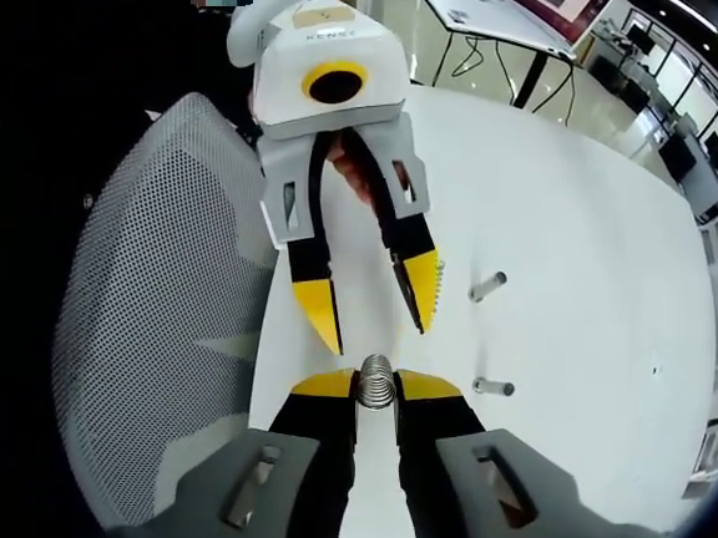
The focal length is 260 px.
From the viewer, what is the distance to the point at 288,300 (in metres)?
0.256

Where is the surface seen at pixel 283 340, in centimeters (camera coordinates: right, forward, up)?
(-7.2, 24.0, -6.8)

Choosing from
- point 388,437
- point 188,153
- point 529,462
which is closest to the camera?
point 529,462

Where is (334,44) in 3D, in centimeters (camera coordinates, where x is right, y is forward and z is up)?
(-1.0, 7.3, 8.6)

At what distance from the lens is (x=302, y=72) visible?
0.266 ft

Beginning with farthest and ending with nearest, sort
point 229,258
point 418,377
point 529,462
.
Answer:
point 229,258
point 418,377
point 529,462

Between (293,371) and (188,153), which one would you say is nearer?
(188,153)

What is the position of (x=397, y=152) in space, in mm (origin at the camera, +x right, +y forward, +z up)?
(21, 137, 65)

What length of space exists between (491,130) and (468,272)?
0.277 meters

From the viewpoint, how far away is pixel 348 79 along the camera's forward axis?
0.087 m

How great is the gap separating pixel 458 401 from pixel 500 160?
377mm

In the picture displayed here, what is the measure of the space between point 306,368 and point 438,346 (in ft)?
0.413

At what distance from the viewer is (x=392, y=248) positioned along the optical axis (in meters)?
0.147

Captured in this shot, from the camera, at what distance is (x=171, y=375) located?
173 millimetres

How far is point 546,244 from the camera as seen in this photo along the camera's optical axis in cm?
28.2

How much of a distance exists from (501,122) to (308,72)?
44.0cm

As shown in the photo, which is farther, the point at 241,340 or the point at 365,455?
the point at 241,340

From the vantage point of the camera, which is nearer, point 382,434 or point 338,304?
point 382,434

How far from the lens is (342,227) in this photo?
0.942 ft

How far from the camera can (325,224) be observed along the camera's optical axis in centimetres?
28.8

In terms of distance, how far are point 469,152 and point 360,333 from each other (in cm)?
29.7

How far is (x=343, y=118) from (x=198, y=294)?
0.620 ft

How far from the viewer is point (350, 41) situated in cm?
7.4
